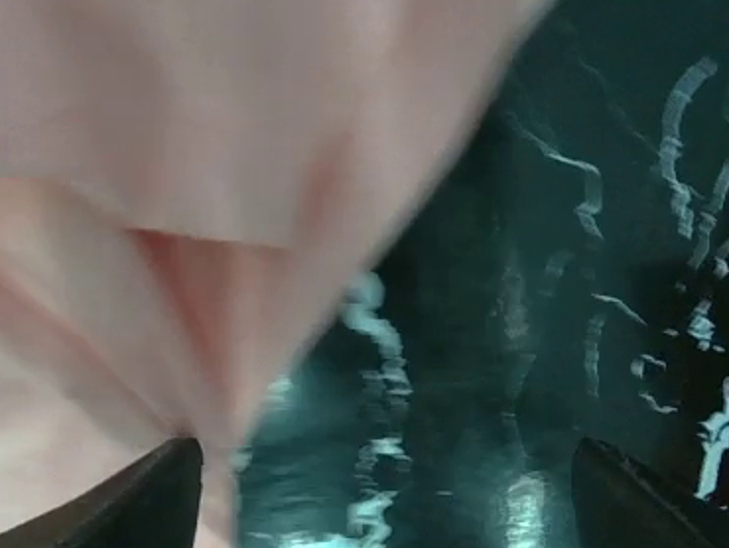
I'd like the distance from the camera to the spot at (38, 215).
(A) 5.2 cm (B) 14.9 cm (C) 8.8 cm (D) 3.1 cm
B
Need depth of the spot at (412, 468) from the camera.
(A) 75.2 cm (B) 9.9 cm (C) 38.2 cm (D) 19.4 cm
D
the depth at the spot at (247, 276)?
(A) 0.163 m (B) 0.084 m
A
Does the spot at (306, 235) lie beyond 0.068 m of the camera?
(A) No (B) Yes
B
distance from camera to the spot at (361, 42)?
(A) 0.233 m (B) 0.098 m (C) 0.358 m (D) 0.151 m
D
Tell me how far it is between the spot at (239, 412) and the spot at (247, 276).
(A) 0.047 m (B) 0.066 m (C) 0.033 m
C
